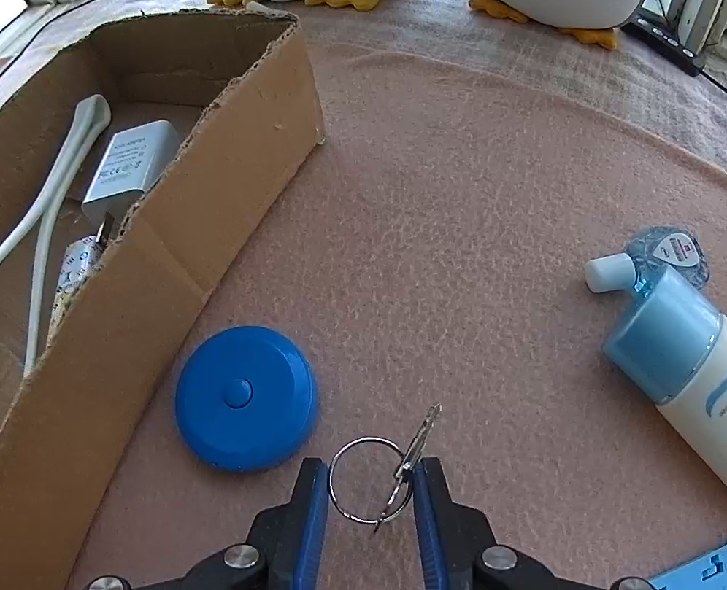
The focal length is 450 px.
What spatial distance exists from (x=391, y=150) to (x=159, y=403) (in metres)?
0.146

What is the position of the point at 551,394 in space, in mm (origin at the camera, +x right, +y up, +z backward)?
(65, -33, -142)

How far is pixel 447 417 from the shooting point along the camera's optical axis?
0.467 ft

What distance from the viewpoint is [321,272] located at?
172 millimetres

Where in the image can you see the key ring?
(361, 440)

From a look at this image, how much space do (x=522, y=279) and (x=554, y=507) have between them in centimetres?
8.4

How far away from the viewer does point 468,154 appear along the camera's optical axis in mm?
195

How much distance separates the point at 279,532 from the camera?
83 millimetres

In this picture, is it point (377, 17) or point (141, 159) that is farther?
point (377, 17)

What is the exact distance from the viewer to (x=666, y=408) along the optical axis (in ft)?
0.400

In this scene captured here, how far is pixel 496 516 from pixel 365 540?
4.3cm

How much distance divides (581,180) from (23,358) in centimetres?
26.8

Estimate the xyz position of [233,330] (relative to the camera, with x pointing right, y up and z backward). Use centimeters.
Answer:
(-4.5, -1.1, -15.1)

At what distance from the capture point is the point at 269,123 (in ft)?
0.515

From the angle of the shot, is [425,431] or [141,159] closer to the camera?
[425,431]

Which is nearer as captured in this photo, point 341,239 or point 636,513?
point 636,513

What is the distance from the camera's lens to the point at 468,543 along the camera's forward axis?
3.14 inches

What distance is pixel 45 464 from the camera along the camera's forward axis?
10.2cm
